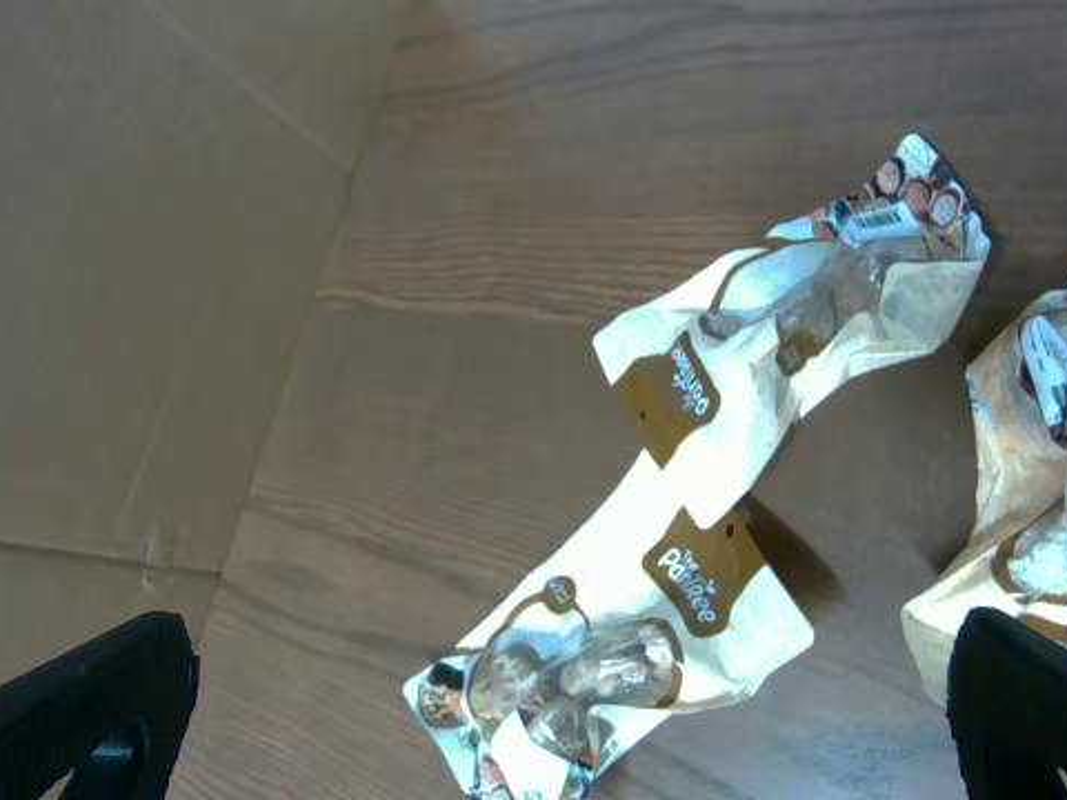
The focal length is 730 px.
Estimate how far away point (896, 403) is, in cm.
38.5
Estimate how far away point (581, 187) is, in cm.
54.0
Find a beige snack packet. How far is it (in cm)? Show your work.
Pixel: (819, 307)
Endpoints: (640, 435), (982, 222)
Span in pixels = sqrt((982 - 640)^2 + (435 - 222)^2) = 403 px
Real span ≈ 20.8 cm
Depth = focal length * real span / span in pixels = 730 * 20.8 / 403 = 37.7 cm
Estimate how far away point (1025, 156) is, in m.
0.391
